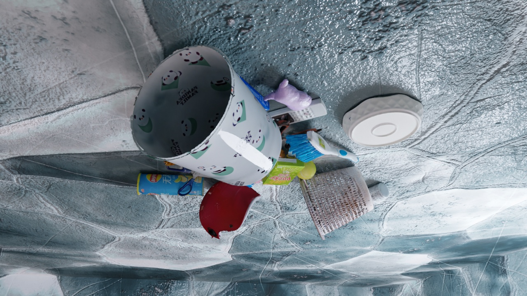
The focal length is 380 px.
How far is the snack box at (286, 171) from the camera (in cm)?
114.7
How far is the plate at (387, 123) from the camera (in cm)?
98.4
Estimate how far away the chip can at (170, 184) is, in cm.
123.8
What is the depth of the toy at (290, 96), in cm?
87.8
